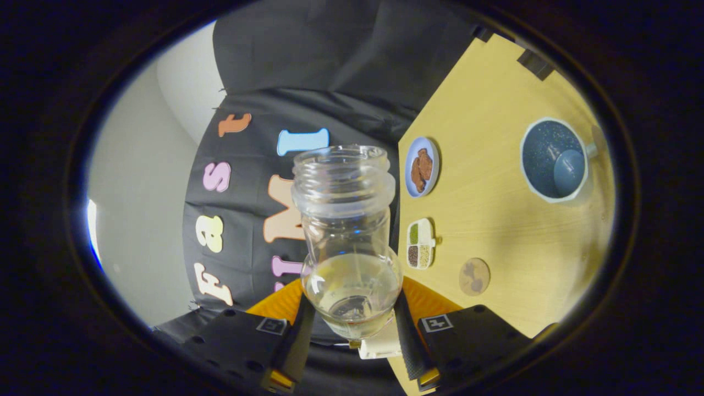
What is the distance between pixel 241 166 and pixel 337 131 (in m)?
0.585

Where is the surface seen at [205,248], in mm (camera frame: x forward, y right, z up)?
(757, -900, -300)

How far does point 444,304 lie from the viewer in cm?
8.8

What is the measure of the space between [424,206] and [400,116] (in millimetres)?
728

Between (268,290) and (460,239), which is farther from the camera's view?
(268,290)

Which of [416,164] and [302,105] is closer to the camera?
[416,164]

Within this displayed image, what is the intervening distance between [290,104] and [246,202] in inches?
29.11

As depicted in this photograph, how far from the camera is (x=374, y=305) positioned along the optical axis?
0.310 feet

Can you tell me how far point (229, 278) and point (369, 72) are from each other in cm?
153.5

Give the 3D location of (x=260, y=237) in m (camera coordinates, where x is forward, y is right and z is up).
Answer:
(0.781, -0.474, -0.185)

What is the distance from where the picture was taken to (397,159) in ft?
2.796

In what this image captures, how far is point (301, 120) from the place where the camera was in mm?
919

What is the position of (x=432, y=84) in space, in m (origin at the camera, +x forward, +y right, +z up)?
(0.724, 0.419, 0.771)

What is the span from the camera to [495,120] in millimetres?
248

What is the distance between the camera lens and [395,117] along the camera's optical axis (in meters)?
0.910

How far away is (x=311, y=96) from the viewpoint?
0.916 meters

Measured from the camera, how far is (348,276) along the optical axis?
0.095m

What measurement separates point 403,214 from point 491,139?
43.2cm

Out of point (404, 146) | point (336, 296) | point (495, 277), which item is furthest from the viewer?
point (404, 146)

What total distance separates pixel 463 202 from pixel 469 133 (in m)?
0.192

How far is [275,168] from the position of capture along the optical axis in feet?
2.785

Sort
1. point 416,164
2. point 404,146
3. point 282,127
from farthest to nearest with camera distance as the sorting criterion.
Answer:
1. point 282,127
2. point 404,146
3. point 416,164

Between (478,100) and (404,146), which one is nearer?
(478,100)
